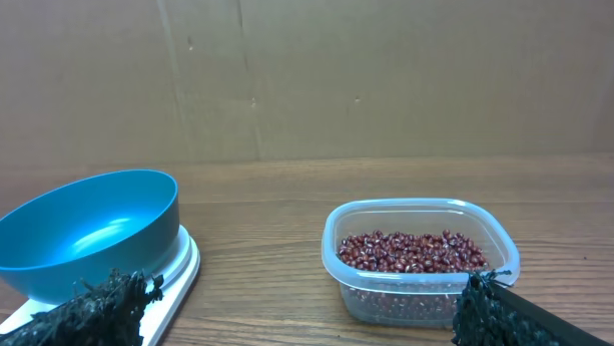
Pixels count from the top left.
| sensor-to-spot at pixel column 41, row 37 distance | 59 centimeters |
| the spot at pixel column 286, row 314 camera depth | 31 centimeters |
| est. distance the spot at pixel column 286, row 314 to the spot at pixel column 294, row 147 | 37 centimeters |
| range offset the spot at pixel column 294, row 147 behind the spot at pixel column 320, row 300 | 31 centimeters |
| the spot at pixel column 115, row 101 vs the spot at pixel column 149, row 246 closest | the spot at pixel column 149, row 246 |
